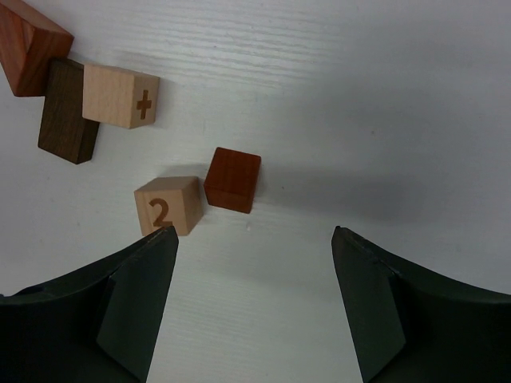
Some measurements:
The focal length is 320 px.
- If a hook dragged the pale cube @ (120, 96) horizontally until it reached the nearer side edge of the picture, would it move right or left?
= left
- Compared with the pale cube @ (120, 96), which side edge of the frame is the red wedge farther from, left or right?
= right
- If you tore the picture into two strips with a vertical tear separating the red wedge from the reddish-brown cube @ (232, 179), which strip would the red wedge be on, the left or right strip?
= left
